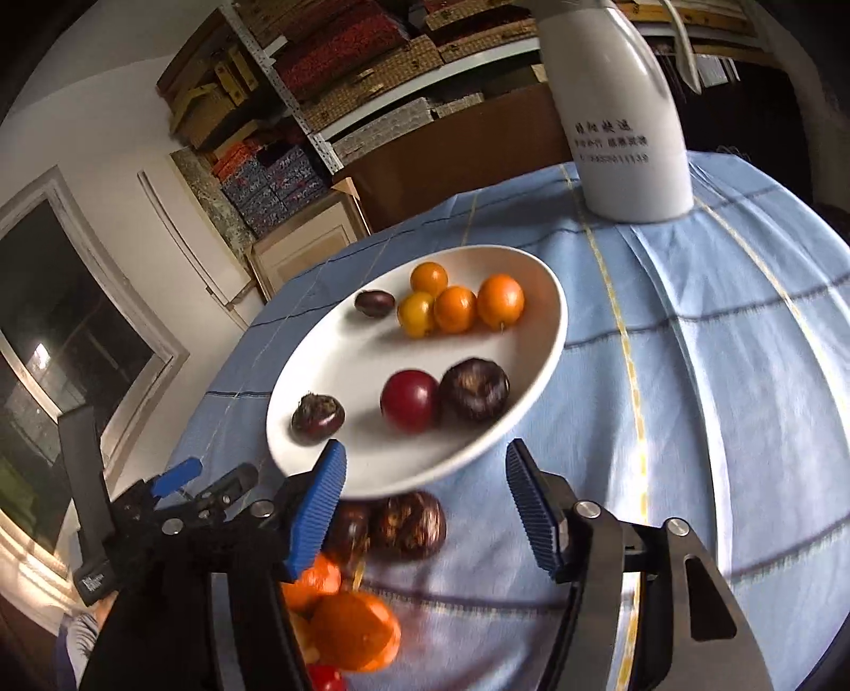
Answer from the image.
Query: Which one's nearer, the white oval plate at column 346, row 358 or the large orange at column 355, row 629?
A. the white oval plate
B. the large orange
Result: B. the large orange
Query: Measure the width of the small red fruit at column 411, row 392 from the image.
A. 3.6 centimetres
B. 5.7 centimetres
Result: A. 3.6 centimetres
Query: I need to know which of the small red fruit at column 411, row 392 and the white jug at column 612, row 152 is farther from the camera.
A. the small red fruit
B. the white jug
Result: B. the white jug
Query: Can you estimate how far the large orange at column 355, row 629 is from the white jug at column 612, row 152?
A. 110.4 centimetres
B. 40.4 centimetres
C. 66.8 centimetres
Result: B. 40.4 centimetres
